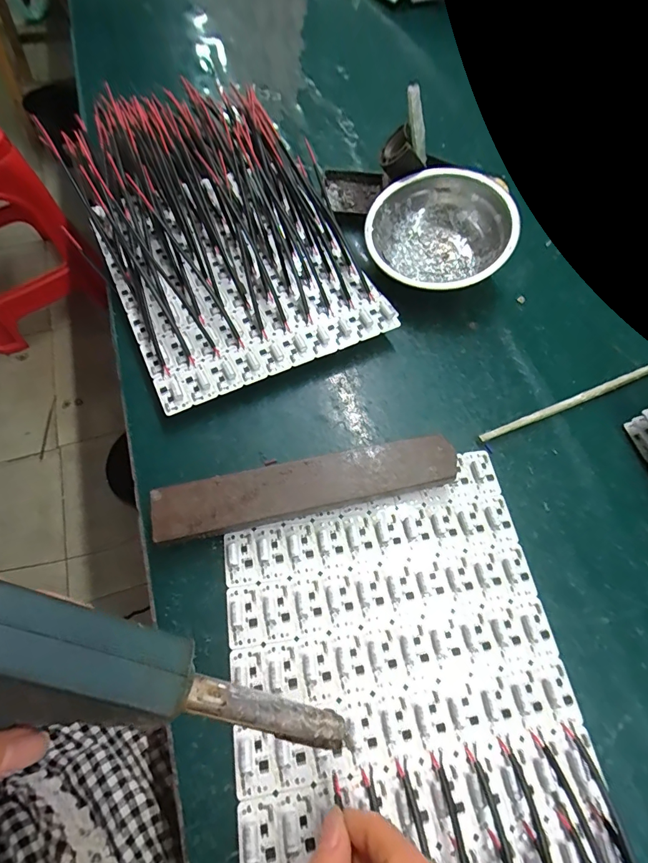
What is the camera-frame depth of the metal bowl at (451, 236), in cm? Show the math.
Opposite edges: (364, 228), (521, 228)
Real span across the view ≈ 14.7 cm
Span in pixels = 521 − 364 = 157 px
Focal length ≈ 420 px
Depth = focal length × real span ÷ span in pixels = 420 × 14.7 ÷ 157 = 39.3 cm
